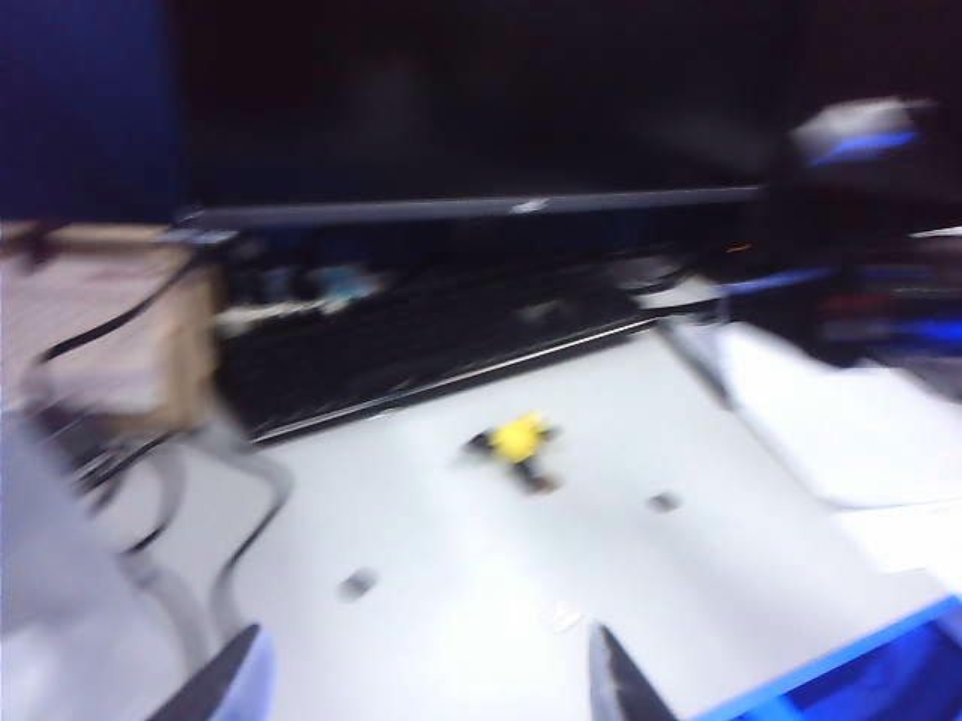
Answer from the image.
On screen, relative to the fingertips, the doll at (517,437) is higher.
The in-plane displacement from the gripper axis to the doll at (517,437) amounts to 2 centimetres right and 24 centimetres down.
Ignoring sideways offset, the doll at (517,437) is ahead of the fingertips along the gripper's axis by 38 centimetres.
